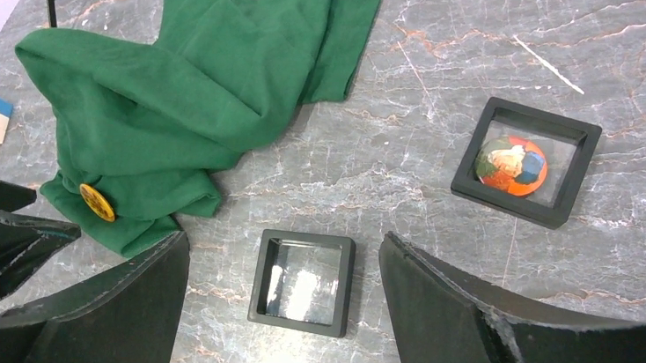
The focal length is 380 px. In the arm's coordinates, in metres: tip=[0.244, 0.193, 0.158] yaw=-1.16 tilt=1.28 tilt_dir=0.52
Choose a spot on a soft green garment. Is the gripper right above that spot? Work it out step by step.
Soft green garment: at (166, 106)
Spot straight below the gripper: (353, 286)
Gap right in the image ≈ -0.132 m
Gap up in the image ≈ 0.143 m
Image right, in the arm's axes = (cos(yaw), sin(yaw)) = (cos(-1.16), sin(-1.16)) = (0.399, -0.917)
Image up, in the arm's axes = (-sin(yaw), cos(yaw)) = (0.917, 0.399)
Move = gap right * image right + gap up * image up = -0.132 * (0.399, -0.917) + 0.143 * (0.917, 0.399) = (0.078, 0.178) m
Target = tip + move = (0.244, 0.193) + (0.078, 0.178) = (0.322, 0.371) m
Distance to move = sqrt(0.078^2 + 0.178^2) = 0.194 m
Lined up (within 0.02 m)? 0.194 >= 0.02, so no
